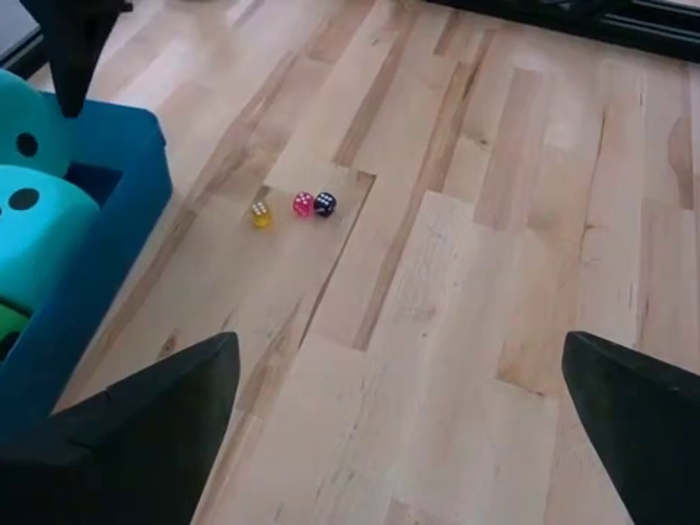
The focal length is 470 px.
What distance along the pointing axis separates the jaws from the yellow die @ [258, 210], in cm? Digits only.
27.3

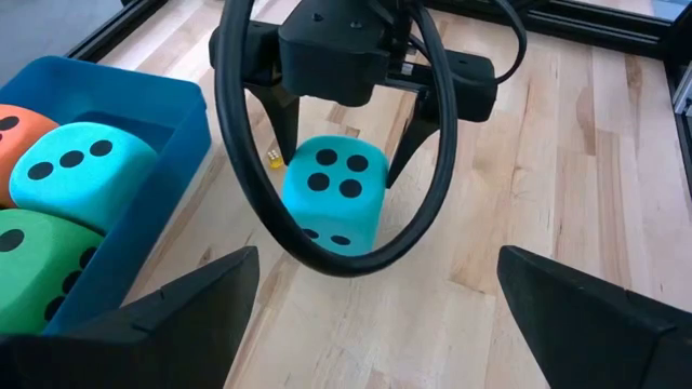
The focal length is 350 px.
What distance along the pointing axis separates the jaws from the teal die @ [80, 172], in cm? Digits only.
15.9

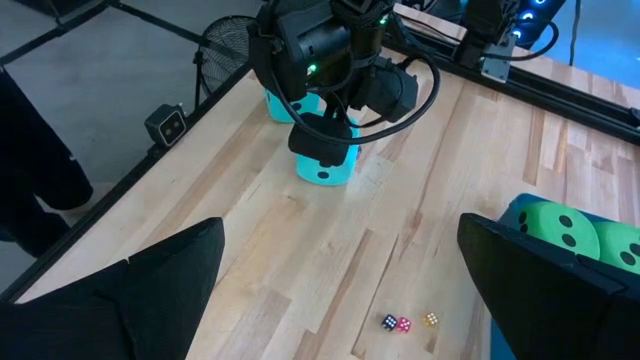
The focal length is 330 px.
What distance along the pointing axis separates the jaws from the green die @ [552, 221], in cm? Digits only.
25.9

